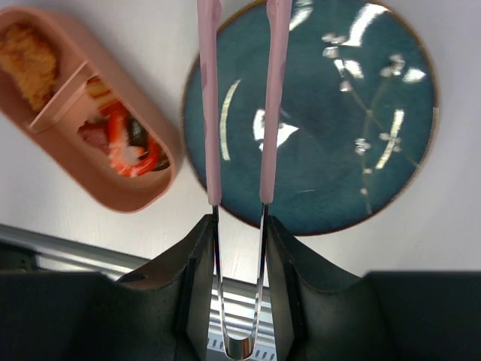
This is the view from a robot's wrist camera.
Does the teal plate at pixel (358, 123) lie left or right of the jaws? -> right
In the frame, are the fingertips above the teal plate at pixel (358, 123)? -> no
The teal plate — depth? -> roughly 0.262 m
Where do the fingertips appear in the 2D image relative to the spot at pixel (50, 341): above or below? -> above
